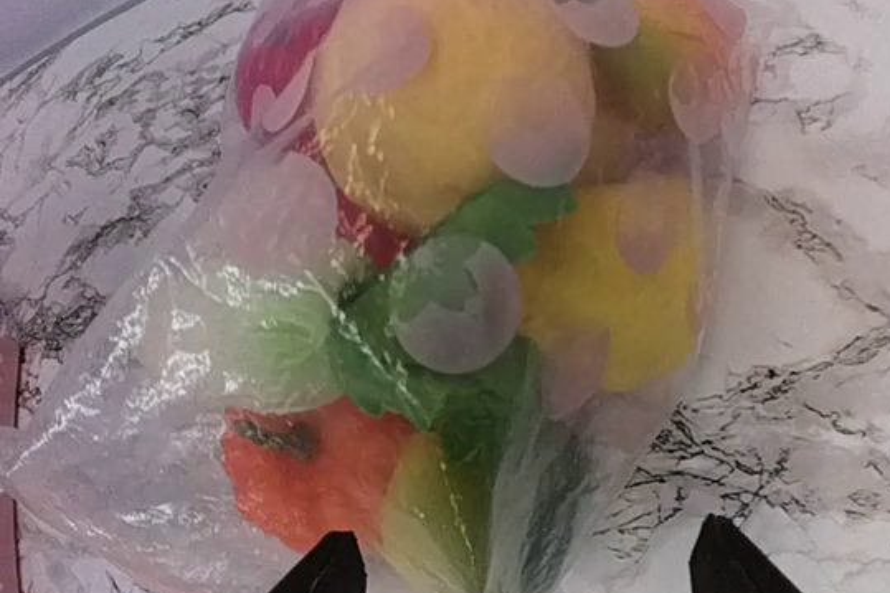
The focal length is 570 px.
> The gripper should point straight at the yellow fruit at <405, 149>. How far must it move in each in-plane direction?
That's 2.5 cm to the left and 5.8 cm up.
> The gripper should point straight at the bag at <416, 75>. How far must it move in each in-plane direction?
That's 2.3 cm to the left and 7.3 cm up.
> What's the approach distance from the fingertips to the yellow fruit at <405, 149>?
Close to 5.4 cm.
